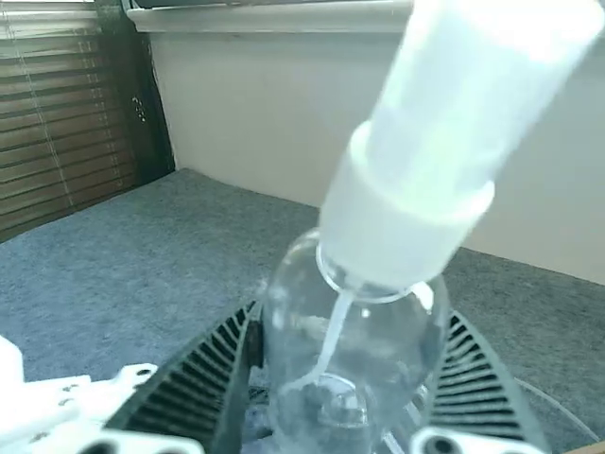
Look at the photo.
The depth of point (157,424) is eight centimetres.
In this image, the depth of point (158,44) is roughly sixty-eight centimetres.
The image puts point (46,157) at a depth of sixty-six centimetres.
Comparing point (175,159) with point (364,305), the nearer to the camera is point (364,305).
